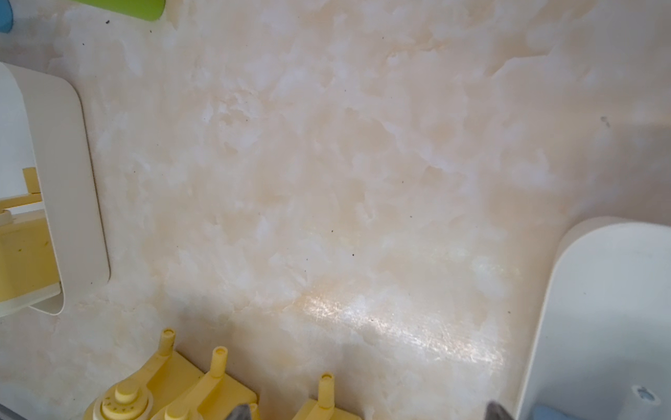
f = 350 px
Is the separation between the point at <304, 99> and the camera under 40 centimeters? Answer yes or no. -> yes
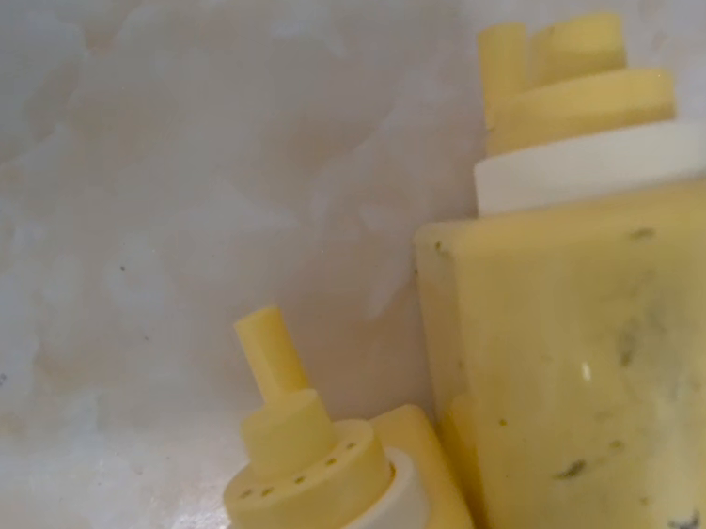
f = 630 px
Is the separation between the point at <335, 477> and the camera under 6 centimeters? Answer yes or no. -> no
